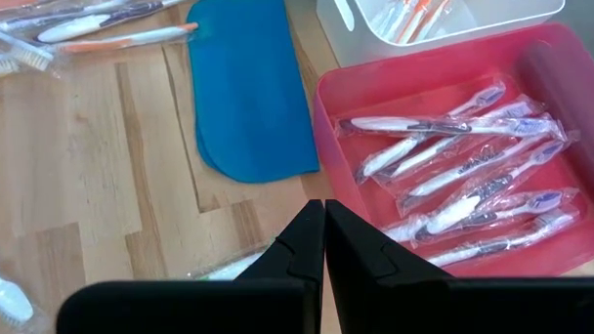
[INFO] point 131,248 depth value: 10 inches
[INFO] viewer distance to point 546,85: 12 inches
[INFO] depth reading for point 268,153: 11 inches
